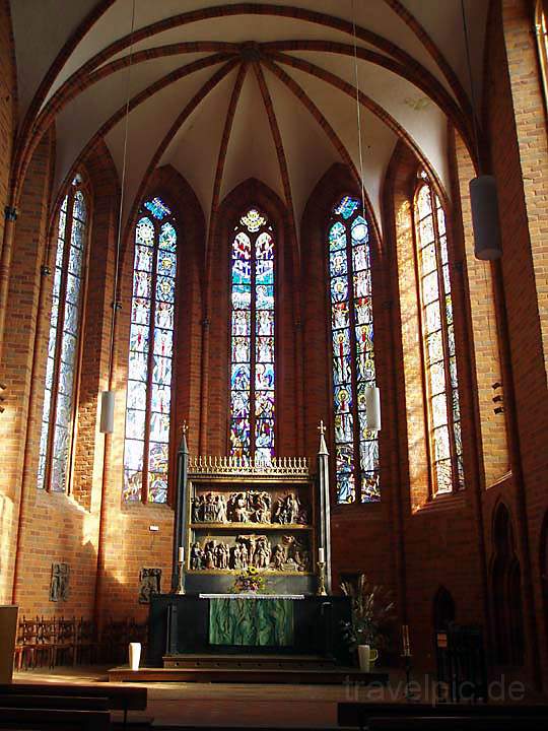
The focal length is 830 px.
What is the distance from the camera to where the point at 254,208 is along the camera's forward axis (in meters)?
23.1

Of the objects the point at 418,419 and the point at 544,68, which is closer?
the point at 544,68

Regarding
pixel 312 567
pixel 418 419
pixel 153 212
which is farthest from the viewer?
pixel 153 212

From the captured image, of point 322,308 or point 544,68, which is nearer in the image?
point 544,68

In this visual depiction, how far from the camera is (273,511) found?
1641cm

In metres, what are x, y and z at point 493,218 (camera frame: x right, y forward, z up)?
(2.48, 9.38, 1.65)

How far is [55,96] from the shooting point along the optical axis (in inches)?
642

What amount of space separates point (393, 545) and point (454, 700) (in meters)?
8.58

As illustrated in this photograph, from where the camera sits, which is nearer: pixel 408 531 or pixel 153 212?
pixel 408 531

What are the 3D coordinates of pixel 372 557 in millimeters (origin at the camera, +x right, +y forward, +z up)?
(2254, 18969, -4380)

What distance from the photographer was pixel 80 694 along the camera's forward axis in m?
6.59

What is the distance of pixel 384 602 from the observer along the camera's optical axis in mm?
18344

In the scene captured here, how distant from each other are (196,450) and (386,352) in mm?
5237

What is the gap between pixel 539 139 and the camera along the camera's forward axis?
13.3 m

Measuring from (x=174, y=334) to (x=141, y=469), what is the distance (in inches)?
146

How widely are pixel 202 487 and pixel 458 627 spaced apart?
21.1 ft

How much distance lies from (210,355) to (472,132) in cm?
894

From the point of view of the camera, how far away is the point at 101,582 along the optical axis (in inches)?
734

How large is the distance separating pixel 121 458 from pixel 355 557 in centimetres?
593

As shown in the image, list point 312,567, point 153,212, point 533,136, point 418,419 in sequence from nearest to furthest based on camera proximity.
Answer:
1. point 533,136
2. point 312,567
3. point 418,419
4. point 153,212

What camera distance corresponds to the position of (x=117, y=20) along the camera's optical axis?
647 inches

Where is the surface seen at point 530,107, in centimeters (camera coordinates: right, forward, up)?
(417, 1354, 420)

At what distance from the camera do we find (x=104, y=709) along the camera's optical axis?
5.97 meters
